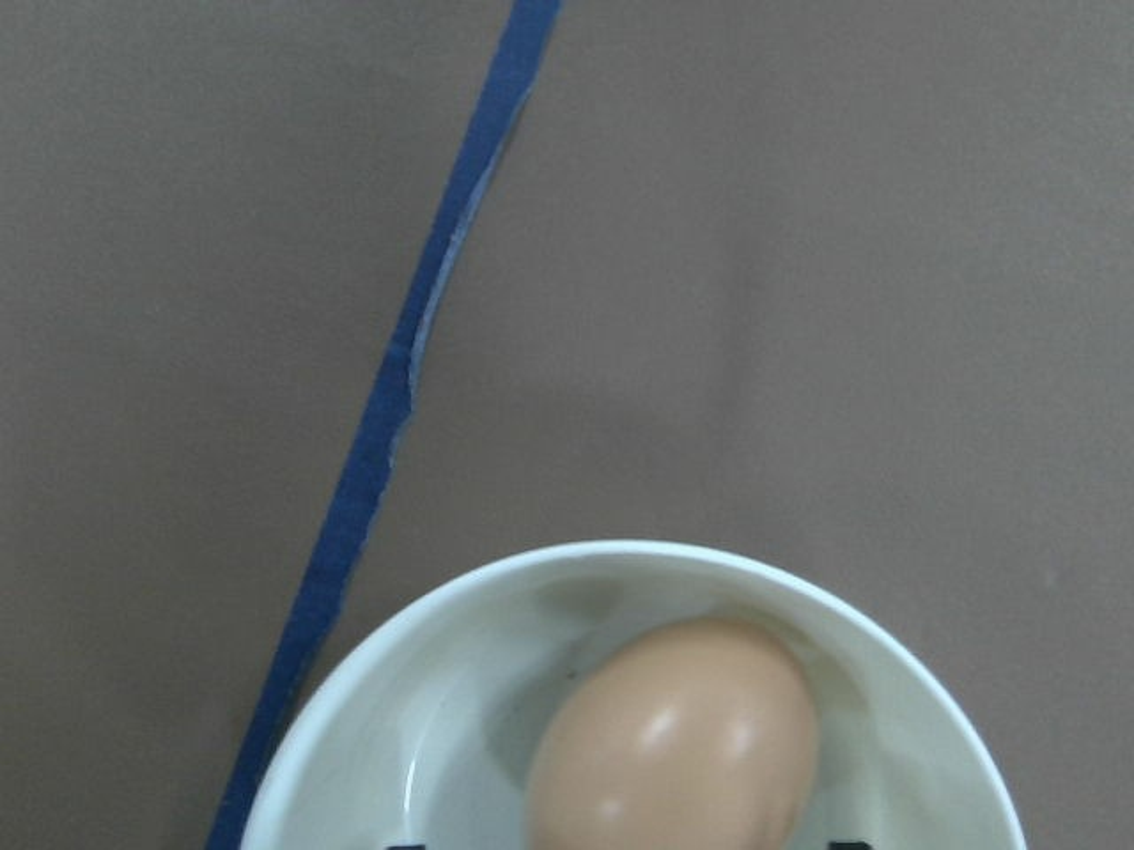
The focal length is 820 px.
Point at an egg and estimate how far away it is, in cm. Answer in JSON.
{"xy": [672, 734], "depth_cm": 13.9}
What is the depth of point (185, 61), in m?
0.180
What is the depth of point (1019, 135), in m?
0.176
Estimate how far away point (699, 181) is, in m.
0.177
